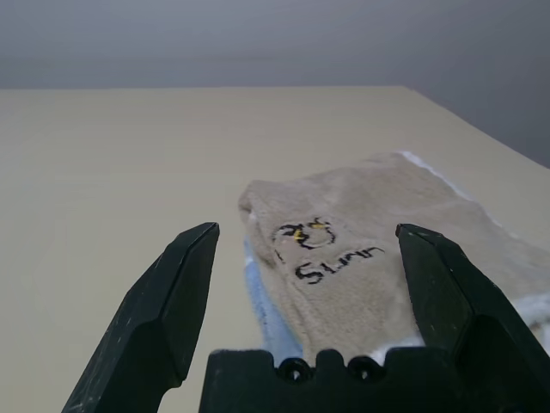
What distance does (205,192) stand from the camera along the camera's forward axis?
391 mm

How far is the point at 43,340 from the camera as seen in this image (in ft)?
0.69

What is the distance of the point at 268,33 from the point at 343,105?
0.914 feet

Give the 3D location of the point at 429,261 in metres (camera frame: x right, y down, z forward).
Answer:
(0.047, 0.016, 0.099)

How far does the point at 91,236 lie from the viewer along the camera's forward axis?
314 mm

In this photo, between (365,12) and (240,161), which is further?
(365,12)

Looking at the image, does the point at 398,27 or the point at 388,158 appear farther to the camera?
the point at 398,27

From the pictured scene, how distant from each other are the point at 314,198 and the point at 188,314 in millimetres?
120

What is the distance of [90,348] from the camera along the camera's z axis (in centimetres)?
20.5

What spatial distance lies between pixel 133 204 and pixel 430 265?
0.33 m

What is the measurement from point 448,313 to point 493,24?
105.3cm

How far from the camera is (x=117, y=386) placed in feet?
0.21

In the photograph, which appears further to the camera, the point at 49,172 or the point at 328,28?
the point at 328,28

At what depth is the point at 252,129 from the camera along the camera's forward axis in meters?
0.61

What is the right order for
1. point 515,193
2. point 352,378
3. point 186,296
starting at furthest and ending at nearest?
point 515,193 → point 186,296 → point 352,378

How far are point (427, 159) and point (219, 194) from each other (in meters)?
0.29

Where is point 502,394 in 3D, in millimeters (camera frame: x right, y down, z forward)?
(49, 39, 71)

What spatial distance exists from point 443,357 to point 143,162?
474 mm

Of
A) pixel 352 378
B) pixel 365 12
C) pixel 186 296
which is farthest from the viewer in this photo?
pixel 365 12

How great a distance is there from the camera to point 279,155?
492 mm

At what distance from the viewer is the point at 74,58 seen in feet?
2.84

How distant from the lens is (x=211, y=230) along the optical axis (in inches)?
4.49

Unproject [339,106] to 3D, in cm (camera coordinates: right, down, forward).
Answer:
(15.3, -22.5, 74.5)
